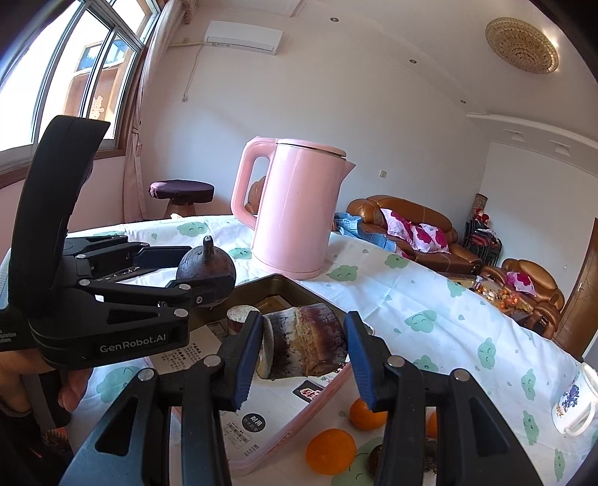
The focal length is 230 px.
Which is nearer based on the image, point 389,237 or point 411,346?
point 411,346

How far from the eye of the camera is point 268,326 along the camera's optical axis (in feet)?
0.35

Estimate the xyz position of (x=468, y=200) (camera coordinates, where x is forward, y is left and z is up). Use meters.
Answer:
(3.391, -3.149, 0.851)

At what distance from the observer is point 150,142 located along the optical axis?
1853mm

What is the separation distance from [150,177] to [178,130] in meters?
0.57

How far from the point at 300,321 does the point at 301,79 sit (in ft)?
8.81

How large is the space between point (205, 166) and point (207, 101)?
713 millimetres

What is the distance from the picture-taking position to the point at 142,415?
0.04m

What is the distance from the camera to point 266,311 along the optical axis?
0.28m

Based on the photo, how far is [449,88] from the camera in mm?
2272

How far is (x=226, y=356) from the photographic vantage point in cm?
7.6

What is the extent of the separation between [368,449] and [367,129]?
2930 millimetres

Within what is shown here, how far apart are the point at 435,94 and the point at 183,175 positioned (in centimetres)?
361.8

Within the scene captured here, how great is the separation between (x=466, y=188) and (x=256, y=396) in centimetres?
453.6

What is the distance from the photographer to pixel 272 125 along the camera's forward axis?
2.19 meters

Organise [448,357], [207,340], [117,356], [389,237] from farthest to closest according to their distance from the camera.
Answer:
1. [389,237]
2. [448,357]
3. [207,340]
4. [117,356]

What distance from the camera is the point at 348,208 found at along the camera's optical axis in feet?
8.80

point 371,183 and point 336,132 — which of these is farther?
point 371,183

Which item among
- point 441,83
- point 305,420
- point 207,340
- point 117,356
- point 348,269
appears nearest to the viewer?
point 117,356

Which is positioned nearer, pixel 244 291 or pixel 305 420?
pixel 305 420

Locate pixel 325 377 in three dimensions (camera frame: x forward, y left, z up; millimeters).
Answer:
(198, -26, -133)

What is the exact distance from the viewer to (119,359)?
0.07m

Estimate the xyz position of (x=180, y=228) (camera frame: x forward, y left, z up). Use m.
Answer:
(0.416, 0.237, 0.032)
